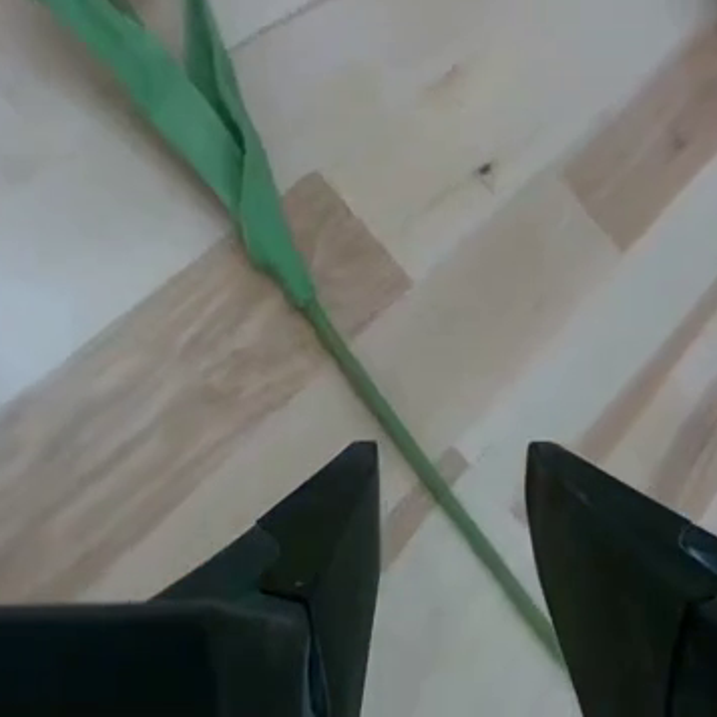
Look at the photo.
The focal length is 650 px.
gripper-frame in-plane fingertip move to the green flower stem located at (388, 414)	0.012 m to the left; 0.026 m down
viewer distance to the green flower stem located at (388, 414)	0.194 m
